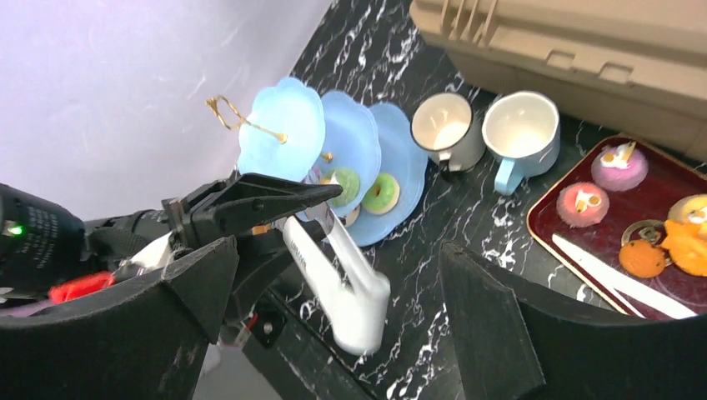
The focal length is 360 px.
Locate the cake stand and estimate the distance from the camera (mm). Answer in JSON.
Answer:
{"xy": [283, 125], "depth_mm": 486}

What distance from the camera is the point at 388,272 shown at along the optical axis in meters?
0.577

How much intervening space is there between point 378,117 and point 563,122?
11.36 inches

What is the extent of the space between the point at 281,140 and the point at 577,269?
411mm

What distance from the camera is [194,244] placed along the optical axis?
0.663 feet

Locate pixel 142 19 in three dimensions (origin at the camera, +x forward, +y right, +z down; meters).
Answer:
(0.633, -0.375, -0.326)

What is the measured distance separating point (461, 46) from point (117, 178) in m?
0.692

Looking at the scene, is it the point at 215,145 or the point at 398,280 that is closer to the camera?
the point at 398,280

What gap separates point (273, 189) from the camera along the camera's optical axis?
0.897 feet

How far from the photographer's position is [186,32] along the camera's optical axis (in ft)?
2.267

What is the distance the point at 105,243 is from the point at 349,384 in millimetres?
450

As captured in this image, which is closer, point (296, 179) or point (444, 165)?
point (296, 179)

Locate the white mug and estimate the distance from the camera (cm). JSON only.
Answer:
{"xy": [446, 129], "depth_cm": 48.7}

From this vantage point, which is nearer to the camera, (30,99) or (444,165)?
(444,165)

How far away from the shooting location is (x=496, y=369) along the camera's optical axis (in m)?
0.089

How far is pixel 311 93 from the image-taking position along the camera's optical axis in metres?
0.454

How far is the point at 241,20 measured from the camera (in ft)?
2.468

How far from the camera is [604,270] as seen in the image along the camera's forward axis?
43.0cm

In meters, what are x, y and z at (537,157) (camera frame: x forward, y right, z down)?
(0.415, 0.212, -0.053)
